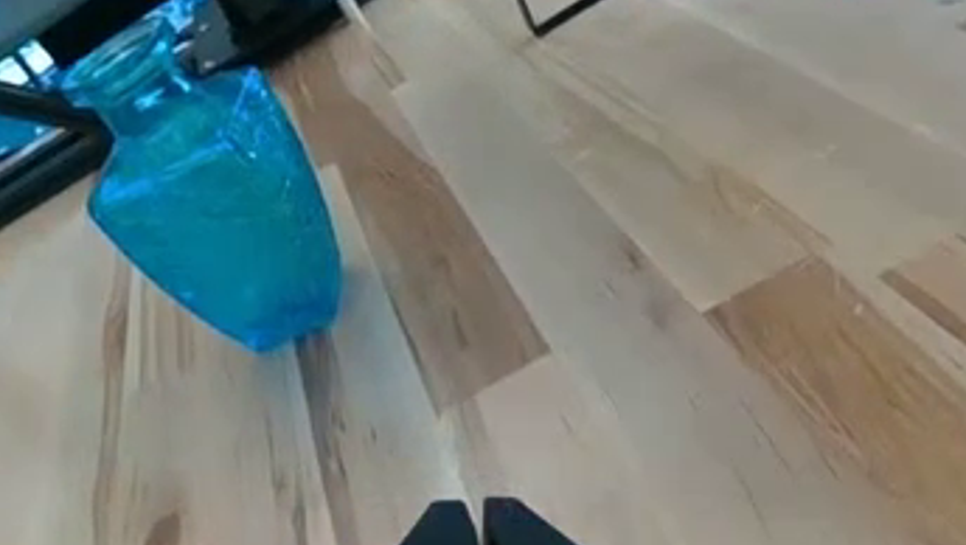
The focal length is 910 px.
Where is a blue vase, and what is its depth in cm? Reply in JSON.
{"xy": [206, 200], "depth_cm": 32.9}
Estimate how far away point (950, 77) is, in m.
0.30
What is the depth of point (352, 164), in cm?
47.8
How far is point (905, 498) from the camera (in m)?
0.21
